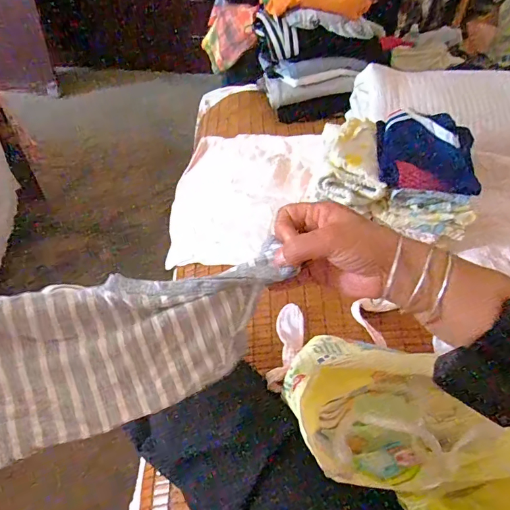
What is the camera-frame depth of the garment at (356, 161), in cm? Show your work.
Edge pixels: (358, 119), (359, 213)
Physical size parallel to the image plane: about 16.8 cm
Size in the image = sqrt((359 - 358)^2 + (213 - 119)^2) = 94 px
Focal length: about 430 px
Distance = focal length * physical size / size in the image = 430 * 16.8 / 94 = 76.9 cm
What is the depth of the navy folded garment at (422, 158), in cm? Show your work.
Edge pixels: (376, 152), (471, 152)
Physical size parallel to the image plane: about 16.6 cm
Size in the image = 471 - 376 = 95 px
Distance = focal length * physical size / size in the image = 430 * 16.6 / 95 = 75.1 cm
